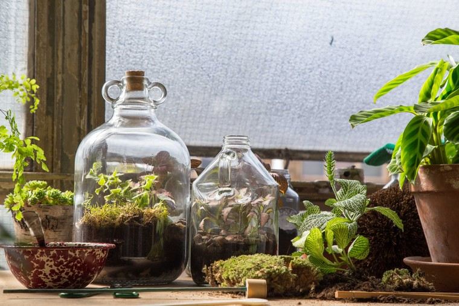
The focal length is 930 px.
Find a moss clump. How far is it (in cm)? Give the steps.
Pixel: (267, 270)
Opposite edges: (203, 270), (320, 277)
Span in pixels = √((320 − 203)² + (277 − 270)²) = 117 px
Real span ≈ 16.6 cm
Depth = focal length × real span ÷ span in pixels = 930 × 16.6 ÷ 117 = 131.9 cm
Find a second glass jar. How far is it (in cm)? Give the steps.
Pixel: (232, 208)
Opposite edges: (203, 283), (247, 137)
Span in pixels = √((247 − 203)² + (283 − 137)²) = 152 px
Real span ≈ 23.8 cm
Depth = focal length × real span ÷ span in pixels = 930 × 23.8 ÷ 152 = 145.6 cm
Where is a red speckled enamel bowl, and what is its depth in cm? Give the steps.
Pixel: (57, 264)
Opposite edges: (8, 265), (104, 261)
Span in pixels = √((104 − 8)² + (265 − 261)²) = 96 px
Real span ≈ 13.1 cm
Depth = focal length × real span ÷ span in pixels = 930 × 13.1 ÷ 96 = 126.9 cm
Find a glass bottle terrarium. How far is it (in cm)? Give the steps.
Pixel: (133, 187)
Opposite edges: (126, 73), (139, 283)
Span in pixels = √((139 − 126)² + (283 − 73)²) = 210 px
Real span ≈ 33.4 cm
Depth = focal length × real span ÷ span in pixels = 930 × 33.4 ÷ 210 = 147.9 cm
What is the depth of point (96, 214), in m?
1.424
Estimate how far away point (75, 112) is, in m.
1.904
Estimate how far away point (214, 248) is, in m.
1.419
